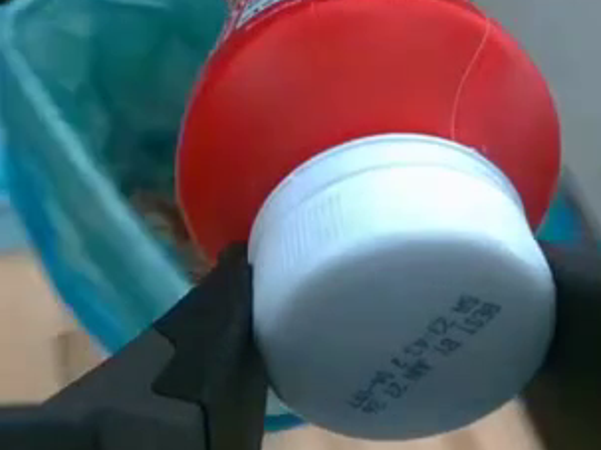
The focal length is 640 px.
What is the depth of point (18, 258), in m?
0.501
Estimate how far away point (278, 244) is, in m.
0.083
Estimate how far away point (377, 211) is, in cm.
7.8
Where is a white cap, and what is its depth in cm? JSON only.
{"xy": [401, 270], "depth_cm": 7.6}
